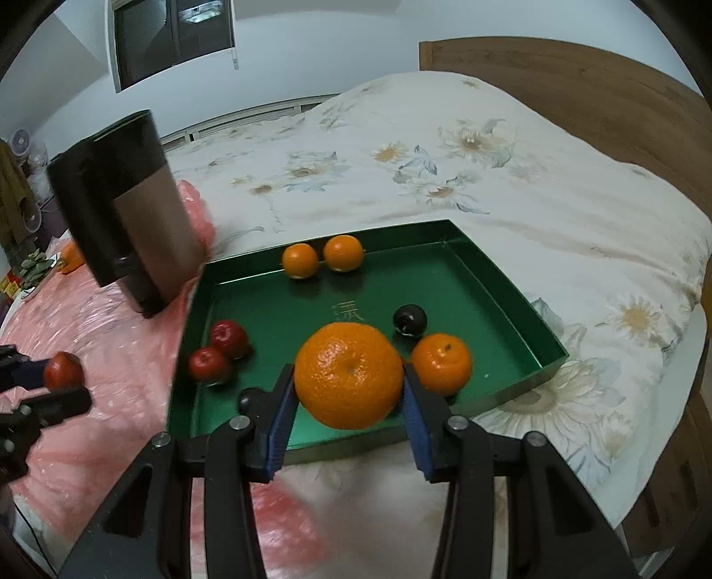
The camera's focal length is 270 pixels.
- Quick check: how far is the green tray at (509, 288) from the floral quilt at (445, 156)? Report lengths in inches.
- About 15.2 in
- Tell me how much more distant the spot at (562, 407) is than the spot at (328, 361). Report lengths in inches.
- About 1.9 in
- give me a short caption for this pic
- Robot gripper holding an orange over a tray of fruit
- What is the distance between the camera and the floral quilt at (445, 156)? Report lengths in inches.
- About 19.0 in
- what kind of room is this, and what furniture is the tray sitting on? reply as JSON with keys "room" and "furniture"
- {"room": "bedroom", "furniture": "bed"}
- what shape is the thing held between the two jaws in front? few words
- round, slightly flattened ball
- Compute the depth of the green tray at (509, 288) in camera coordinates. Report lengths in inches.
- About 8.9 in
